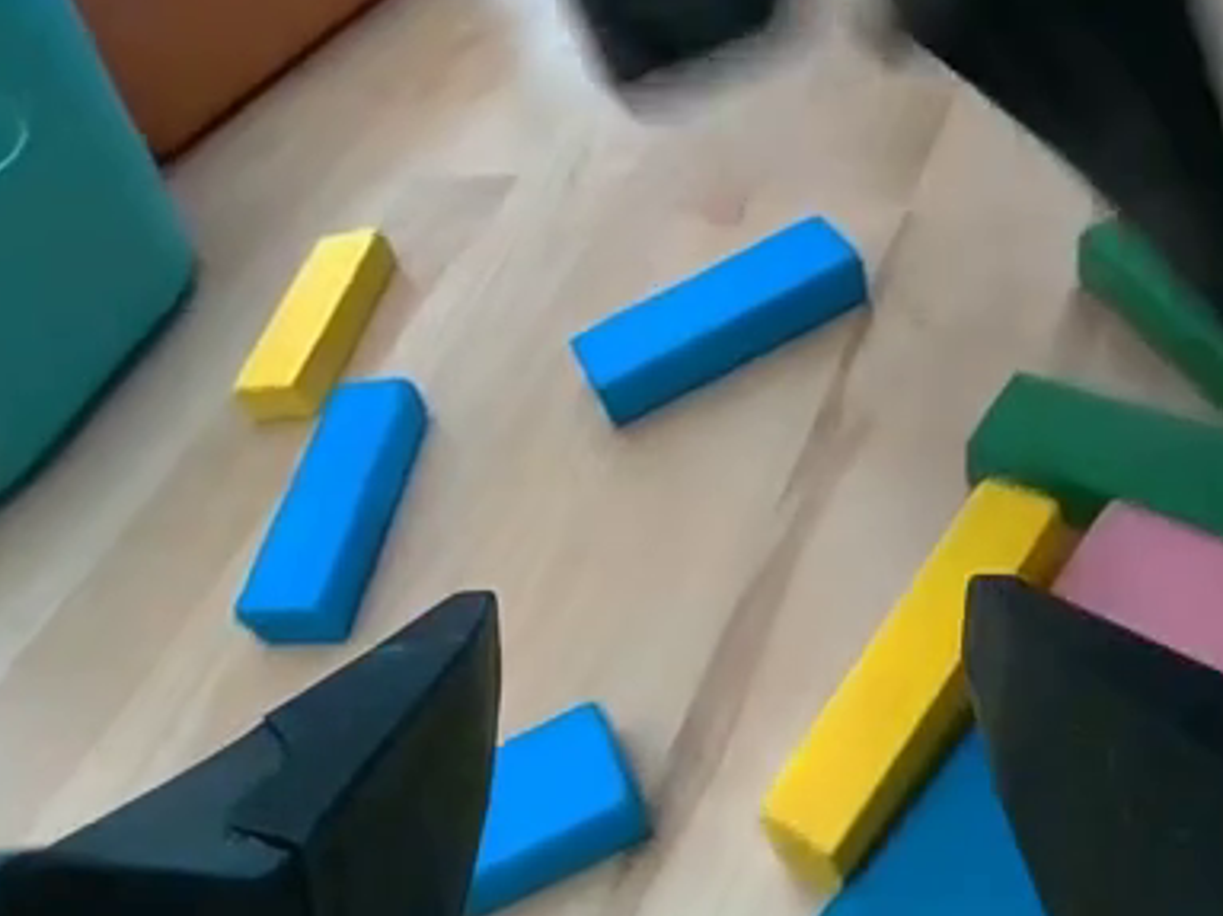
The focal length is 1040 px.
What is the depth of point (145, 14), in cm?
42.8
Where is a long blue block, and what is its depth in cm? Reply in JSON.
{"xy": [566, 818], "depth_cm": 18.2}
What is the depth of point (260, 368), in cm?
30.7
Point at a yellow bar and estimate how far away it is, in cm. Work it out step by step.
Pixel: (895, 713)
Edges: (791, 866), (1045, 498)
Span in the image = sqrt((1045 - 791)**2 + (866 - 498)**2) = 447 px
Actual span ~ 7.7 cm
Depth = focal length * actual span / span in the image = 1040 * 7.7 / 447 = 17.9 cm
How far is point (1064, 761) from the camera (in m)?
0.081
